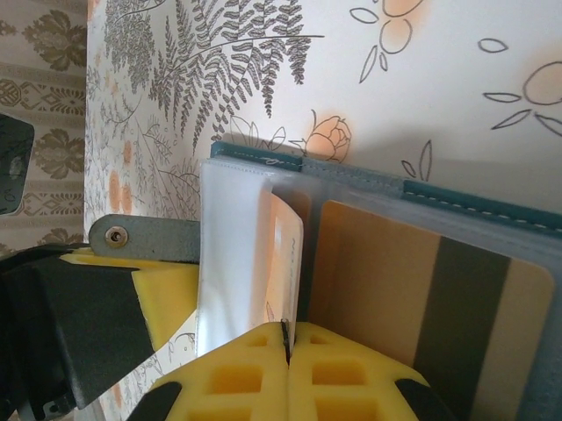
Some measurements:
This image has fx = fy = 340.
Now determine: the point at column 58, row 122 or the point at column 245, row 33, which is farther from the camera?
The point at column 58, row 122, I'd say.

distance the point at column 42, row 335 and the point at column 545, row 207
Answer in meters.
That's roughly 0.168 m.

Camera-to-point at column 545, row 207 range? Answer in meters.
0.066 m or so.

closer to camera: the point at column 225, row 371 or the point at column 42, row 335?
The point at column 225, row 371, it seems.

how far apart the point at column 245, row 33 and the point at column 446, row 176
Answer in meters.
Just about 0.105 m.

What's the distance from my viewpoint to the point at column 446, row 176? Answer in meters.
Approximately 0.080 m.

